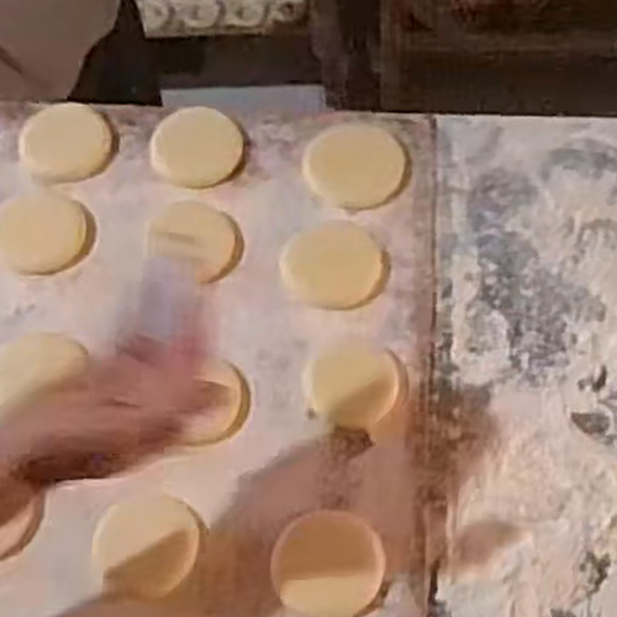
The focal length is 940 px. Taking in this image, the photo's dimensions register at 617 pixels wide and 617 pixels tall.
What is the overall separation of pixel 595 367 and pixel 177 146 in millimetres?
356

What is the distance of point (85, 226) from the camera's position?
2.328ft

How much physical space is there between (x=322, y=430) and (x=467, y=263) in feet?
0.553

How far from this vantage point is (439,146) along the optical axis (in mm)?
733

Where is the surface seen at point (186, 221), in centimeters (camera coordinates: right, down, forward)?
(-8.8, -6.2, 71.1)

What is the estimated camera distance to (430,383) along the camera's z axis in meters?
0.636

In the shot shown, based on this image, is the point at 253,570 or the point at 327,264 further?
the point at 327,264

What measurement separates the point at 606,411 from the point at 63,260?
398 millimetres

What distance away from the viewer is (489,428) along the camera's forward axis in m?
0.619

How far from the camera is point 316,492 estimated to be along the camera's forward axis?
60.2 cm

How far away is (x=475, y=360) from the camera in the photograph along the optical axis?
64.6 cm

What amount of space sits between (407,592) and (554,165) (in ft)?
1.140

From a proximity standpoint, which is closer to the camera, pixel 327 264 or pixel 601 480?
pixel 601 480

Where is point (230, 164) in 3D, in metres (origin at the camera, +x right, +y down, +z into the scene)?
(-0.058, -0.107, 0.735)

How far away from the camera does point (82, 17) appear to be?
1.052 meters

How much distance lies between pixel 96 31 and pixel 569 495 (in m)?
0.743

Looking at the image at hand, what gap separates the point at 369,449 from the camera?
0.611m

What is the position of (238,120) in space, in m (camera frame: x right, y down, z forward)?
(-0.052, -0.143, 0.751)

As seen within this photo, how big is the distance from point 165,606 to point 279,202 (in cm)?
30.4

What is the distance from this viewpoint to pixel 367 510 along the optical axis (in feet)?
1.943
